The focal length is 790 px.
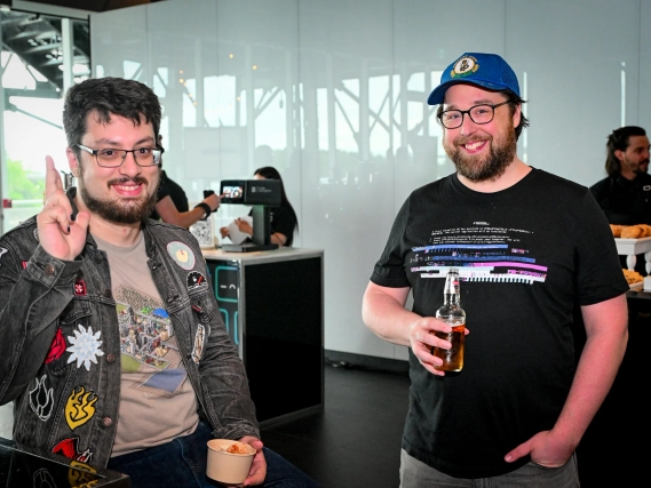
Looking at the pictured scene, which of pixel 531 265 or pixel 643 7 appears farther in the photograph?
pixel 643 7

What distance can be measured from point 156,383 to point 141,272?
29 cm

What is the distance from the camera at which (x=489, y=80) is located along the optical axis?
6.54 feet

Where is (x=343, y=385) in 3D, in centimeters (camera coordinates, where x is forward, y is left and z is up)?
(589, -14, -106)

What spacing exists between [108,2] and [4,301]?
7149mm

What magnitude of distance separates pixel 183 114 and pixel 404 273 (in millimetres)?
5738

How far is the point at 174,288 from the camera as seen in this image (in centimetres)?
199

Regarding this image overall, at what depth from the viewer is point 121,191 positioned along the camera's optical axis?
1905 mm

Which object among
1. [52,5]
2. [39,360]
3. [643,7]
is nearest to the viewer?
[39,360]

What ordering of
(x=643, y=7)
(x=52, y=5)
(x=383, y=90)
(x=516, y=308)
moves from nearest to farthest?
(x=516, y=308) → (x=643, y=7) → (x=383, y=90) → (x=52, y=5)

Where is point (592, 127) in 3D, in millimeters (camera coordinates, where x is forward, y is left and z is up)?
(5229, -1757, 770)

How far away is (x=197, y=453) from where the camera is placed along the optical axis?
1857mm

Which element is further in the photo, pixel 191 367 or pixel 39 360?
pixel 191 367

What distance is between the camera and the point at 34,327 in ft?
5.22

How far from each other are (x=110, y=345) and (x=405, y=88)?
461cm

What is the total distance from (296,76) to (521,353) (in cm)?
510

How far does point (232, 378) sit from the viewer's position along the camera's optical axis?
205cm

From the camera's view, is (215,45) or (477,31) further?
(215,45)

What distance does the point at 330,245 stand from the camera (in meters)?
6.51

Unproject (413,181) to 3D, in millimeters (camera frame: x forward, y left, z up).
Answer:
(6016, -671, 479)

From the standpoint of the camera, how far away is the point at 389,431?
15.6ft

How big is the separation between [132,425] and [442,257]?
2.84 feet

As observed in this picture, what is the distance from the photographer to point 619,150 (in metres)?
4.83
